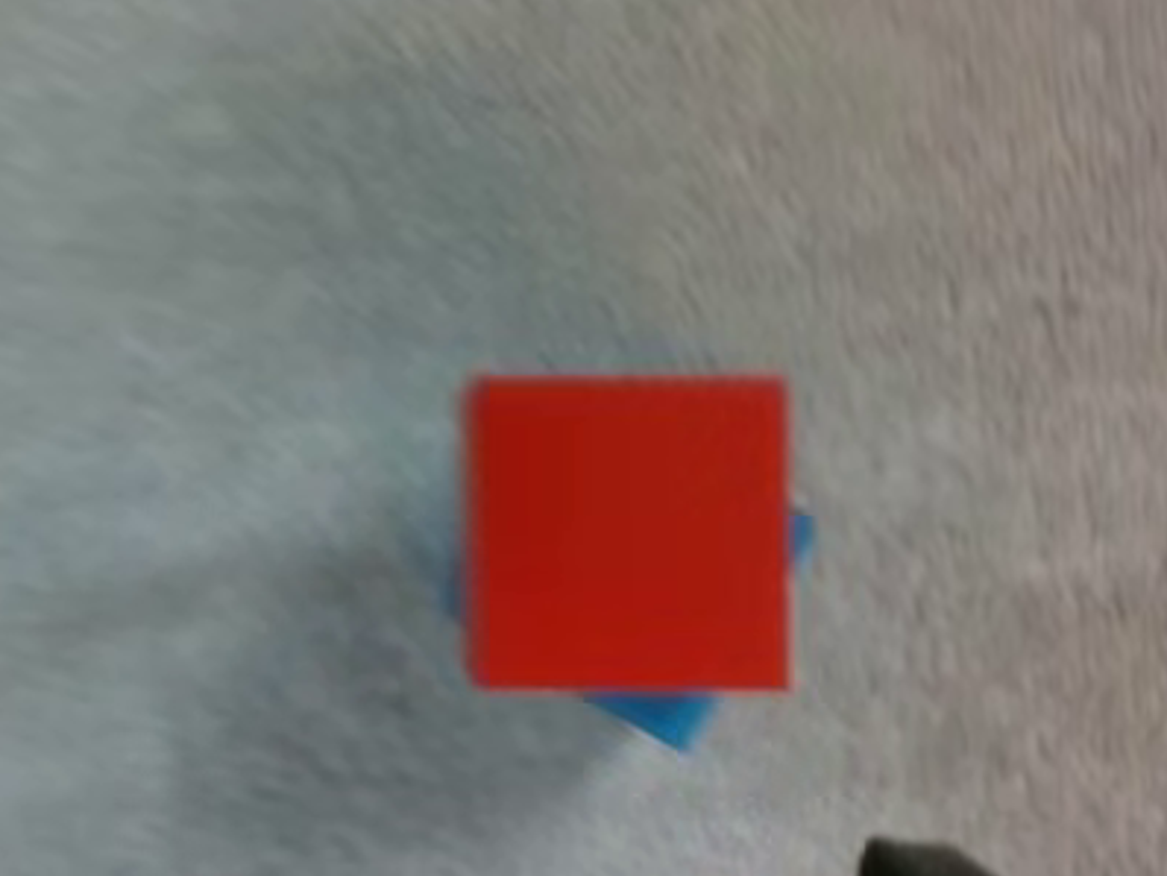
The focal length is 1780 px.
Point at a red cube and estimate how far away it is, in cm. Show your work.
Location: (626, 496)
Edges: (470, 534), (787, 534)
Apparent span = 787 − 470 = 317 px
Real span ≈ 3.8 cm
Depth = focal length × real span ÷ apparent span = 1780 × 3.8 ÷ 317 = 21.3 cm
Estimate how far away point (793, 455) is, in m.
0.295
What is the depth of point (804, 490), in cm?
29.6
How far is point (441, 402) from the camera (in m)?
0.292
